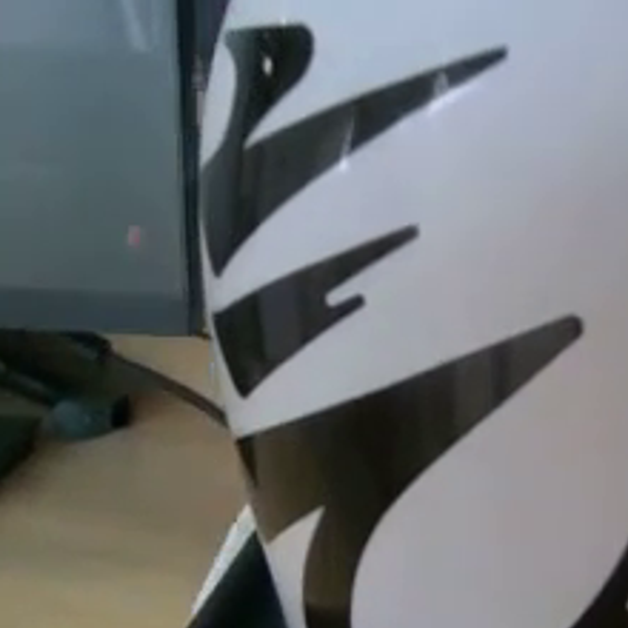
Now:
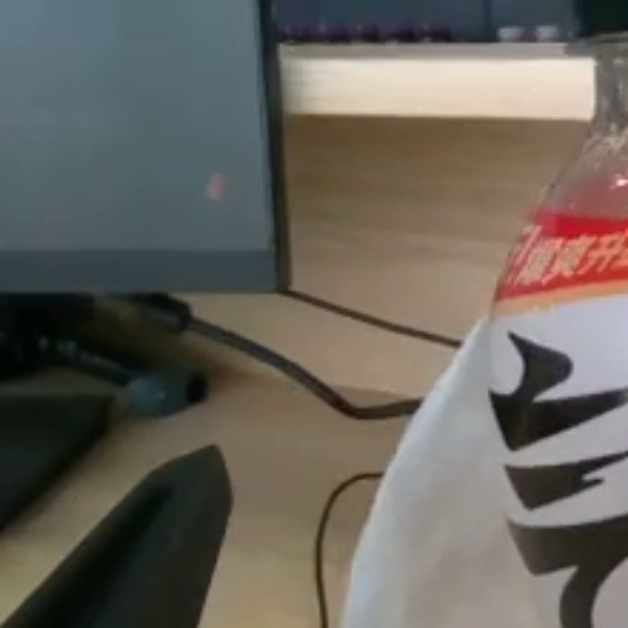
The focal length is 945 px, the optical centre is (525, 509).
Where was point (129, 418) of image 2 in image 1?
[55, 439]
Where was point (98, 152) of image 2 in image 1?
[25, 199]
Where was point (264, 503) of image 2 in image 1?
[177, 528]
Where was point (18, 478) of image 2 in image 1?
out of view
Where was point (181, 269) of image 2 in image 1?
[100, 311]
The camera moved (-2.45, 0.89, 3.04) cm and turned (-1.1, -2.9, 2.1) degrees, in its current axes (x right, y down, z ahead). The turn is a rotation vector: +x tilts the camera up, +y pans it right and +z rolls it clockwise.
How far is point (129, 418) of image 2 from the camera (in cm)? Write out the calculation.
Match in image 1: (55, 439)
Lens distortion: small
Without the rotation = (55, 439) rotated by (1.1, 2.9, -2.1) degrees = (110, 439)
Shift in y = 439 - 418 = 21 px
Pixels from centre = 439 - 509 = -70 px
Depth = (focal length * move down - pixels from centre * move ahead) / shift = (945 * 0.89 - (-70) * 3.04) / 21 = (841.05 - (-212.8)) / 21 = 1053.85 / 21 = 50.2 cm
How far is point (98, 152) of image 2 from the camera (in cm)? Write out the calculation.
Match in image 1: (25, 199)
Lens distortion: small
Without the rotation = (25, 199) rotated by (1.1, 2.9, -2.1) degrees = (71, 204)
Shift in y = 204 - 152 = 52 px
Pixels from centre = 204 - 509 = -305 px
Depth = (focal length * move down - pixels from centre * move ahead) / shift = (945 * 0.89 - (-305) * 3.04) / 52 = (841.05 - (-927.2)) / 52 = 1768.25 / 52 = 34.0 cm
